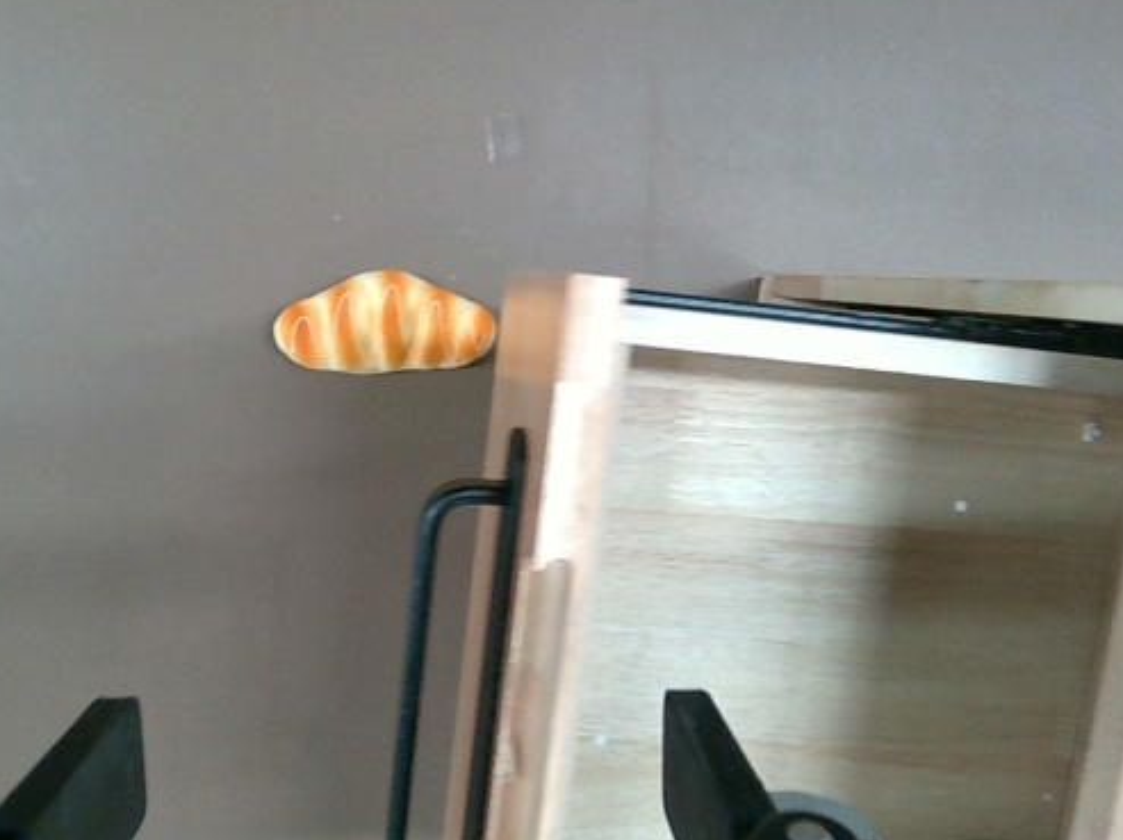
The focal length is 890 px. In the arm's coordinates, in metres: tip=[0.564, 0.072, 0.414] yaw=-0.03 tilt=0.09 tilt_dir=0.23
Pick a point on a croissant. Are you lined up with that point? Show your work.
Croissant: at (383, 319)
Spot straight below the gripper: (384, 375)
Offset right in the image: about 0.000 m
Offset up in the image: about 0.038 m
Image right, in the arm's axes = (cos(yaw), sin(yaw)) = (cos(-0.03), sin(-0.03)) = (1.000, -0.030)
Image up, in the arm's axes = (-sin(yaw), cos(yaw)) = (0.030, 1.000)
Move = offset right * image right + offset up * image up = 0.000 * (1.000, -0.030) + 0.038 * (0.030, 1.000) = (0.001, 0.038) m
Goal = tip + move = (0.564, 0.072) + (0.001, 0.038) = (0.565, 0.110) m
Distance to move = sqrt(0.001^2 + 0.038^2) = 0.038 m
Lined up (within 0.02 m)? 0.038 >= 0.02, so no
